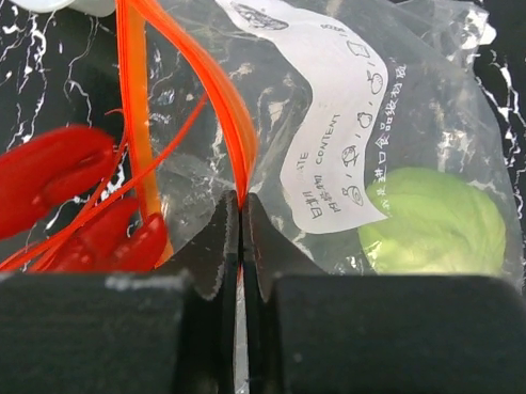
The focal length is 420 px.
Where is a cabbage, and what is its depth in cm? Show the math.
Position in the image: (444, 227)
Opposite edges: (383, 220), (503, 222)
Span in the image = √((503 − 383)² + (222 − 220)²) = 120 px
Real span ≈ 9.4 cm
Depth = focal length × real span ÷ span in the image = 420 × 9.4 ÷ 120 = 32.9 cm
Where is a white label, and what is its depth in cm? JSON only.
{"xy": [346, 74], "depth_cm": 35.4}
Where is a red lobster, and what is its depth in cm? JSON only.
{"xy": [12, 191], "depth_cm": 17.6}
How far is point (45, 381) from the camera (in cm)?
3.0
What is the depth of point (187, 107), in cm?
36.6
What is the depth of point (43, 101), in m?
0.404
